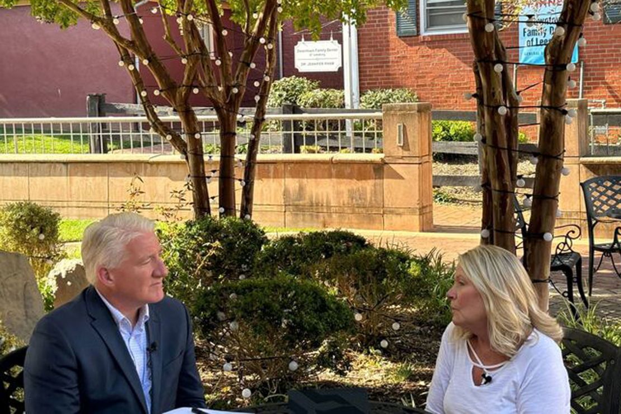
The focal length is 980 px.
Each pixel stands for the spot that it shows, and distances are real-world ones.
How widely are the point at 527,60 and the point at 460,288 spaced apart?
50.4ft

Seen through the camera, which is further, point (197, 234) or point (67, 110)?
point (67, 110)

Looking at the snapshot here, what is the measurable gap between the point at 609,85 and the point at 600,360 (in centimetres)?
1502

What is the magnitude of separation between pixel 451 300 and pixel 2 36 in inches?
854

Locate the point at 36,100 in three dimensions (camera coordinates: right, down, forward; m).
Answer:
(-6.45, -2.49, 23.05)

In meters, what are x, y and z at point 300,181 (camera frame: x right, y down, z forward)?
(-0.14, -0.34, 13.04)

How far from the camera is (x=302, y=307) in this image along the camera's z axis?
5.09 m

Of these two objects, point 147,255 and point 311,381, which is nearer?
point 147,255

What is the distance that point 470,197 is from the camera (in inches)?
600

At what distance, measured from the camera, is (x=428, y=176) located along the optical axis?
40.6 feet

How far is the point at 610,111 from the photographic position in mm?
13680

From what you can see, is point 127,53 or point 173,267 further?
point 127,53

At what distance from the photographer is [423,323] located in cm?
712

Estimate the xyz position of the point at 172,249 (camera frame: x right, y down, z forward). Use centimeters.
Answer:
(-112, 35, 795)

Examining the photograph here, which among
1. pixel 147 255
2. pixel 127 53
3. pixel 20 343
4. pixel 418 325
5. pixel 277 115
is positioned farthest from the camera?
pixel 277 115

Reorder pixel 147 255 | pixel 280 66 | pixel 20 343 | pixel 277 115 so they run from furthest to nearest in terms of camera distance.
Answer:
1. pixel 280 66
2. pixel 277 115
3. pixel 20 343
4. pixel 147 255

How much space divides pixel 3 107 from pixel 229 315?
19652 mm

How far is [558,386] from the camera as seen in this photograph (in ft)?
10.8

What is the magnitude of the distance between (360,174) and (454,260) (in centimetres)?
332

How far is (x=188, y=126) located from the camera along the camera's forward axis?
8.70 m

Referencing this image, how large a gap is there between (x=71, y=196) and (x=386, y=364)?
8890 millimetres

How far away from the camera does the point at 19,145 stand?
18.3m

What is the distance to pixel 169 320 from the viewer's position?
342 cm
